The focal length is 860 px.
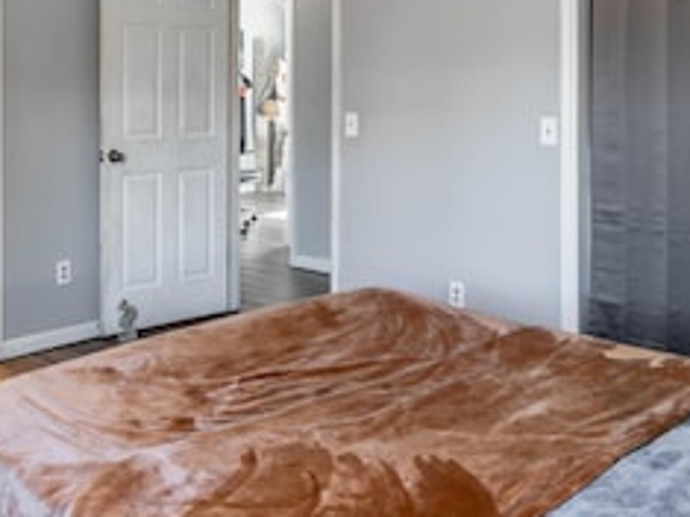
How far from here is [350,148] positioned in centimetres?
427

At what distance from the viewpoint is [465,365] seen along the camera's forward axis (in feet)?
7.27

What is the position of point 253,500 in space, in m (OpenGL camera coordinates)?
(-0.15, -0.38, -1.47)

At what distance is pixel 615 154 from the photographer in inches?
135

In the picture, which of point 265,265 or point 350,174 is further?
point 265,265

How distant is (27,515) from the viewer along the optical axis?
154cm

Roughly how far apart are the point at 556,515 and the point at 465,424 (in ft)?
1.24

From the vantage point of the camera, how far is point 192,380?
2013 mm

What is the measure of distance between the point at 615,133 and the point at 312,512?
2417 mm

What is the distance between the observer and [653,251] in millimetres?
3386

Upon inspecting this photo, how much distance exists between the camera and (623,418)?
1885 mm

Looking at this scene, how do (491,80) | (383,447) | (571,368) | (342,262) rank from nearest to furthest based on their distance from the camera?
1. (383,447)
2. (571,368)
3. (491,80)
4. (342,262)

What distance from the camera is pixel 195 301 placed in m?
4.86

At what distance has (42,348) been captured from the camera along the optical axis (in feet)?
14.0

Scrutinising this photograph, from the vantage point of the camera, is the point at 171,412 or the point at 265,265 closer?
the point at 171,412

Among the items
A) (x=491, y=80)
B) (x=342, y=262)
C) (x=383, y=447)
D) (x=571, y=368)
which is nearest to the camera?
(x=383, y=447)

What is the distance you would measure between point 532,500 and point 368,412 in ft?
1.48

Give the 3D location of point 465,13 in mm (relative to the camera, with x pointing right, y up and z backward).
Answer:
(524, 1086, -3733)

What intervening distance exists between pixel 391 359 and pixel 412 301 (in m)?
0.48

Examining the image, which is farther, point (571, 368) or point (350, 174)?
point (350, 174)

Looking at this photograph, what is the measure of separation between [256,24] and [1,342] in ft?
20.5

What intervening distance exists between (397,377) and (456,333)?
38 centimetres

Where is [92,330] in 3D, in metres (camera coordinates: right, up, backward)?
(-1.32, -0.36, -4.49)
